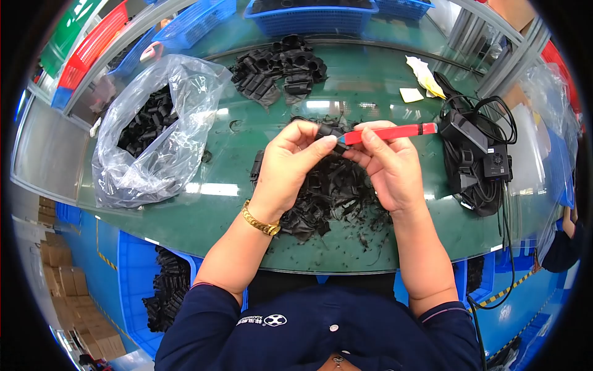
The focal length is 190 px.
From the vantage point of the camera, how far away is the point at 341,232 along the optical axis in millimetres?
329

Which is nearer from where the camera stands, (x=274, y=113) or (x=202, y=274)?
(x=202, y=274)

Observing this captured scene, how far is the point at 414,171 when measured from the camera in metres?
0.202

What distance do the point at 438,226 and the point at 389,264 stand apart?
133 mm

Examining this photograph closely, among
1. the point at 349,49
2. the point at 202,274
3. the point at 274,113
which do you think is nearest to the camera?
the point at 202,274

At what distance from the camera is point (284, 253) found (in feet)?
1.087

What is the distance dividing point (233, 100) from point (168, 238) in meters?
0.420

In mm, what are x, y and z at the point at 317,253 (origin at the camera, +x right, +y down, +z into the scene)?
(30, 132, 325)

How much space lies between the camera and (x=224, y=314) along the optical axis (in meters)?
0.195

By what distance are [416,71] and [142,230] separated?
88.1cm

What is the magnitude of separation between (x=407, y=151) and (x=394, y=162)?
33mm

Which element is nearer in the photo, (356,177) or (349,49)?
(356,177)

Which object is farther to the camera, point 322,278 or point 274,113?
point 322,278

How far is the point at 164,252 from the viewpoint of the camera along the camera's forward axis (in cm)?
66.4

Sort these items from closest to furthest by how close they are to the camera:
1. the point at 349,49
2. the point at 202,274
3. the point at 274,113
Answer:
the point at 202,274 < the point at 274,113 < the point at 349,49

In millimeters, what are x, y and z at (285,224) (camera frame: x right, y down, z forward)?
(-26, 75, 323)

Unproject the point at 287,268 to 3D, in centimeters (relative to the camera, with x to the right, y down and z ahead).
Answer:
(-2.4, 16.3, 32.3)

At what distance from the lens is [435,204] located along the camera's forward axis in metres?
0.317

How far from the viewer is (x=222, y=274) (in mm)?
255

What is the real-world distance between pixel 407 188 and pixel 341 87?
73.4 centimetres

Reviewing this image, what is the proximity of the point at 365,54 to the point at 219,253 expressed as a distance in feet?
2.350

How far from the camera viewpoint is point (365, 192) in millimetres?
334

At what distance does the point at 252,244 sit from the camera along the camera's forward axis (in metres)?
0.253
